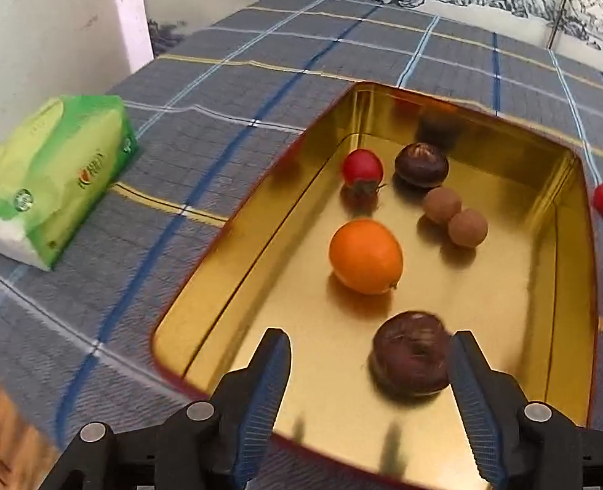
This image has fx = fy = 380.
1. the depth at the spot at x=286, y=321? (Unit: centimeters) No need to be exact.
20 cm
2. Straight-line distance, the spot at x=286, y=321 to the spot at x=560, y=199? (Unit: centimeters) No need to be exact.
21 cm
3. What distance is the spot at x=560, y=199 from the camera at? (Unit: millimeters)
224 mm
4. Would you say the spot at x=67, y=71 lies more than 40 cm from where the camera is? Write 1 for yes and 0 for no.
1
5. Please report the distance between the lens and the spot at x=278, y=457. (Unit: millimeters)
152 mm
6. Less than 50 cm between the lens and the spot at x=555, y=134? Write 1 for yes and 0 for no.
1
